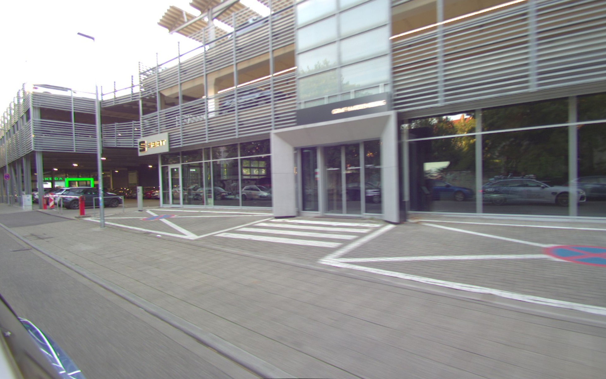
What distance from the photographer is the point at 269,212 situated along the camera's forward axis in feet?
43.9

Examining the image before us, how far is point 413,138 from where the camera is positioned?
10749mm

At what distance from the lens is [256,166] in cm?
3222

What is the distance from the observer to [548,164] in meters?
24.2

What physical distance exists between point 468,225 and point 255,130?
28.4 ft

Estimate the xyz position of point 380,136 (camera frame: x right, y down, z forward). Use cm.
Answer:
(246, -150, 943)

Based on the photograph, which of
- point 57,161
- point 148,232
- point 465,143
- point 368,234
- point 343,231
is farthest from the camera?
point 57,161

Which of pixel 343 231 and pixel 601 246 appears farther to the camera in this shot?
pixel 343 231

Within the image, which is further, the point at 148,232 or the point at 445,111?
the point at 148,232

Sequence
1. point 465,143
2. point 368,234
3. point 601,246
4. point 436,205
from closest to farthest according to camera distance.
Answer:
point 601,246, point 368,234, point 465,143, point 436,205

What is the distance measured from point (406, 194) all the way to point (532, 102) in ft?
32.9

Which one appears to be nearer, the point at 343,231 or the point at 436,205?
the point at 343,231

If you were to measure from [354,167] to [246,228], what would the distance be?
403 centimetres

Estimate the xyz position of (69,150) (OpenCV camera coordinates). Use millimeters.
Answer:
(-21456, -3445, 29538)

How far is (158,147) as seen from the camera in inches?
684

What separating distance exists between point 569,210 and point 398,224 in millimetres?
4264

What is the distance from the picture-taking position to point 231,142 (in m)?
15.4

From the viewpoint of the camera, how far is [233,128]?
46.1 ft

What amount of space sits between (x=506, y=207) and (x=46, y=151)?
34631 mm

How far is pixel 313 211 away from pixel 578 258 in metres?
7.43

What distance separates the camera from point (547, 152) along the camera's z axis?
2044 centimetres

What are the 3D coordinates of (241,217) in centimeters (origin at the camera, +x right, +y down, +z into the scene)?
(-225, 112, 1246)

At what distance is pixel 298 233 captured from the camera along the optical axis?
8.54 meters
